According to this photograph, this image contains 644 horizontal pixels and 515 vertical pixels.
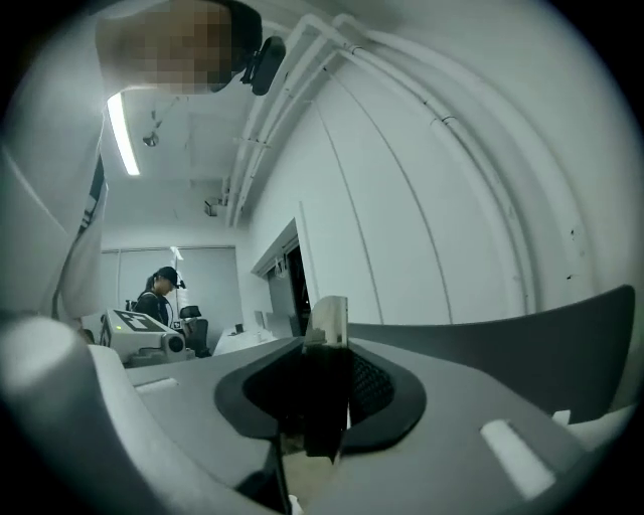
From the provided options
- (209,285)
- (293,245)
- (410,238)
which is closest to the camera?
(410,238)

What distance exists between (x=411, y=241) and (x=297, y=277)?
5.162ft

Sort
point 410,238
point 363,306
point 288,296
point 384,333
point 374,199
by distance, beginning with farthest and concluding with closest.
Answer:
point 288,296
point 363,306
point 374,199
point 410,238
point 384,333

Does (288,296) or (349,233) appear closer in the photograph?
(349,233)

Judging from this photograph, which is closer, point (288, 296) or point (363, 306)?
point (363, 306)

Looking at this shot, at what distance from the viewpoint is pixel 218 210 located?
2.612 meters

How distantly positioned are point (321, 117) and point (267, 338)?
1950 mm

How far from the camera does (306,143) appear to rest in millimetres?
1067

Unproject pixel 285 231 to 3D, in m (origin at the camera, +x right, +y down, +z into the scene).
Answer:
(-0.391, -0.255, 1.507)

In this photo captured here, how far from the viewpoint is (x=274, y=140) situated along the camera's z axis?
5.008 feet

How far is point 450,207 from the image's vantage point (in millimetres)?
400

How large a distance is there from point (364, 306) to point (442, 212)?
533mm

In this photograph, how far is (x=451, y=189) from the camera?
38.7cm

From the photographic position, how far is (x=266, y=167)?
76.93 inches

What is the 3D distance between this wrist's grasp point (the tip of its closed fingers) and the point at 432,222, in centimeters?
54.7

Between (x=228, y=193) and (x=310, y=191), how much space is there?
6.533 feet

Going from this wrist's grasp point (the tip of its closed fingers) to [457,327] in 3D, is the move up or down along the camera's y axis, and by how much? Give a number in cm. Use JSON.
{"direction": "down", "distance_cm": 7.9}

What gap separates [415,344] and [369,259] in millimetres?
446

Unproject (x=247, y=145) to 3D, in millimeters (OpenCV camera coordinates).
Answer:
(-839, -1222, 1338)

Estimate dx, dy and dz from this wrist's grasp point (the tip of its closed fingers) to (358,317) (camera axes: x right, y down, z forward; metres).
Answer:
(0.191, 0.266, 0.651)

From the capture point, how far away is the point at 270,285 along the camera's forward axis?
277.0cm

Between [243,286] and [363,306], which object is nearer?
[363,306]

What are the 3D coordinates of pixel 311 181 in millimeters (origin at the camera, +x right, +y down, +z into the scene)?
(-89, -548, 1034)

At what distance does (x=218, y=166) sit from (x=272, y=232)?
1.708 meters

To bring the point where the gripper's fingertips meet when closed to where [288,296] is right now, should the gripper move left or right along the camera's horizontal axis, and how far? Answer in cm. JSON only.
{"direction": "left", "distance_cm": 48.6}

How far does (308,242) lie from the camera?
110.3 centimetres

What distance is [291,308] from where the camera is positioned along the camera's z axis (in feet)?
6.568
